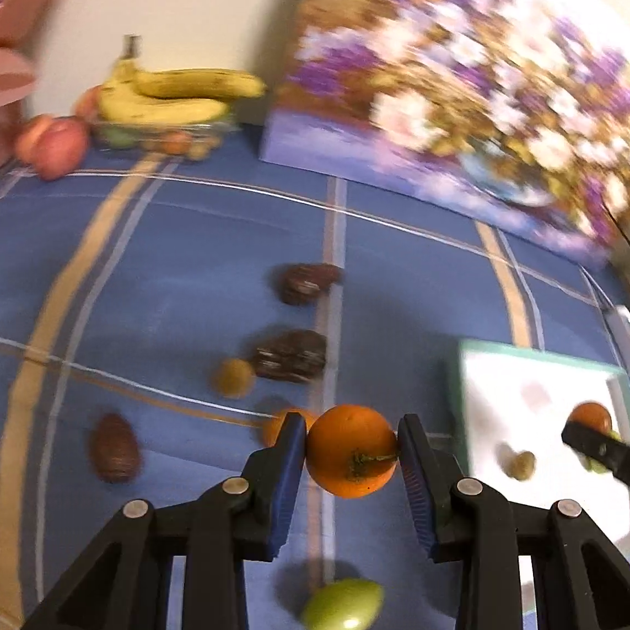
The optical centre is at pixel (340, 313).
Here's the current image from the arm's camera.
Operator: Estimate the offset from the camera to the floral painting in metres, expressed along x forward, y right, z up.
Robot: (0.294, 0.120, 0.284)
